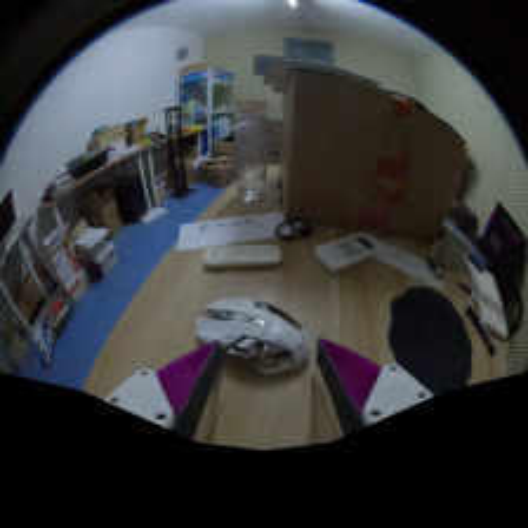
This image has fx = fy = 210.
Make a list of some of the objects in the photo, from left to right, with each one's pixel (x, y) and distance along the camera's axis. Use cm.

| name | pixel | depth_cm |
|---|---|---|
| white paper sheet | [90, 236] | 109.7 |
| cardboard box | [97, 206] | 137.1 |
| black computer tower | [130, 199] | 164.5 |
| cardboard box | [135, 130] | 154.4 |
| cardboard box | [220, 173] | 229.4 |
| white remote control | [227, 255] | 31.2 |
| cardboard box | [227, 149] | 265.6 |
| white paper sheet | [232, 229] | 39.2 |
| clear plastic bottle | [251, 133] | 38.0 |
| cardboard box | [253, 104] | 242.2 |
| white computer mouse | [269, 340] | 18.3 |
| white air conditioner remote | [340, 255] | 31.7 |
| cardboard box | [357, 154] | 30.1 |
| white paper sheet | [392, 255] | 35.1 |

